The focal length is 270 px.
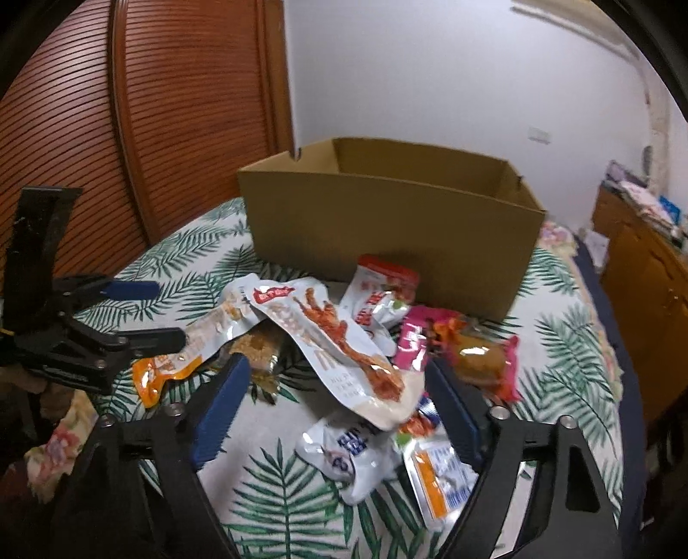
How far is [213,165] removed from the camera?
86.6 centimetres

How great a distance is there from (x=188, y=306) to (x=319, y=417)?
0.20 metres

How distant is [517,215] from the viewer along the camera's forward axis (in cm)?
14.2

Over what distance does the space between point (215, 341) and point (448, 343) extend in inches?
7.34

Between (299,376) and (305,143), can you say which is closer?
(299,376)

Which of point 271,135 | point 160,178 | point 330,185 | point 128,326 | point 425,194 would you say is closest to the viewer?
point 425,194

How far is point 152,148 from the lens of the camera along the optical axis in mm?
613

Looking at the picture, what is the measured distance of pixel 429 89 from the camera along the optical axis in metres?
1.38

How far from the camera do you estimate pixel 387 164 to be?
1.259 ft

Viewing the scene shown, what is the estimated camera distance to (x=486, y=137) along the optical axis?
1414 mm

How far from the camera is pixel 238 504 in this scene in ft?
0.38

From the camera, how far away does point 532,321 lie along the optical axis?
22.3cm

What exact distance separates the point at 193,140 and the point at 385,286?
3.031ft

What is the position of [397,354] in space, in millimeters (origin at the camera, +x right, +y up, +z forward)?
(46, -53, 194)

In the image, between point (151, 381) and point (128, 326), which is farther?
point (128, 326)

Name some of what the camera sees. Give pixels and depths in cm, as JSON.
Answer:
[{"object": "red-topped pouch", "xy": [383, 293], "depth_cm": 21.7}, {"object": "pink wrapper", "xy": [469, 353], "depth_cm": 17.0}, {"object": "flat orange-trimmed sachet", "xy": [443, 477], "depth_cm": 11.7}, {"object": "white-and-blue pouch", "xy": [353, 452], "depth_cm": 13.9}]

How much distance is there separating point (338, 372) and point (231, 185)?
3.414ft

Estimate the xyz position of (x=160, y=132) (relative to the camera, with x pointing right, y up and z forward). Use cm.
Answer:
(-57.4, 49.8, 61.1)
